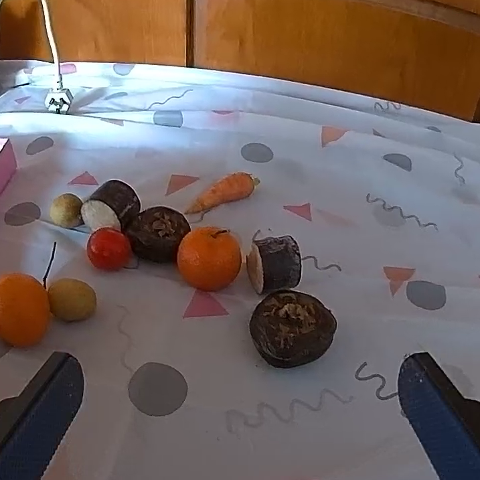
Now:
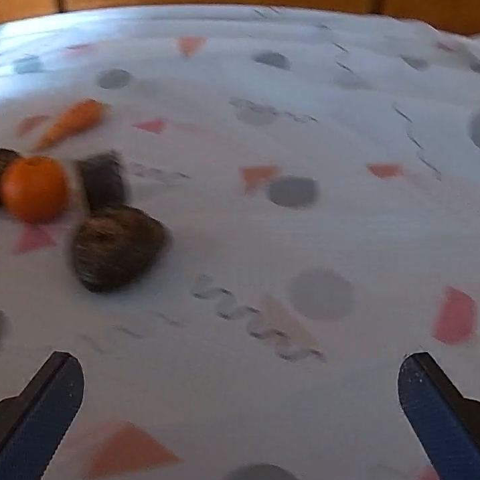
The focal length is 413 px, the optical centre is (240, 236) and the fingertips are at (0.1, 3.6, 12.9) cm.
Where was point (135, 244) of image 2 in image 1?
[318, 330]
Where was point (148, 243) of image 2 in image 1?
[327, 330]
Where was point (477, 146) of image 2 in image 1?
out of view
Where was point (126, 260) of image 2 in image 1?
[309, 342]
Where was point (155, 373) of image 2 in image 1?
[331, 441]
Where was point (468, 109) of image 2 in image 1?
out of view
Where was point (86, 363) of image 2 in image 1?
[266, 428]
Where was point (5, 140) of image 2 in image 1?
[154, 193]
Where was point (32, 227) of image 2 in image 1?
[202, 293]
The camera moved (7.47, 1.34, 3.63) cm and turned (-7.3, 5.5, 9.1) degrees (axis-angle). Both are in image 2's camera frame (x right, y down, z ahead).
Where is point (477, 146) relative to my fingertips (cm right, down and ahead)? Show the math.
In image 1: out of view, so can't triangulate
Depth by eye ≈ 25.6 cm
Right of the camera ≈ 17.1 cm
Down from the camera ≈ -6.5 cm
Offset = (right, down, depth) - fingertips = (17.1, -6.5, 25.6) - (0.1, 3.6, 12.9) = (17.0, -10.1, 12.7) cm
If I closed now, would that point be between the fingertips? no
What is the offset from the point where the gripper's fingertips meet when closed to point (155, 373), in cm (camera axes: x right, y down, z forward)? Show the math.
In image 1: (331, 441)
Lens distortion: too large to triangulate
Depth by eye ≈ 16.0 cm
Right of the camera ≈ -3.5 cm
Down from the camera ≈ 5.6 cm
Offset = (right, down, depth) - fingertips = (-3.5, 5.6, 16.0) - (0.1, 3.6, 12.9) = (-3.6, 2.0, 3.1) cm
If I closed now, would that point be between the fingertips? no
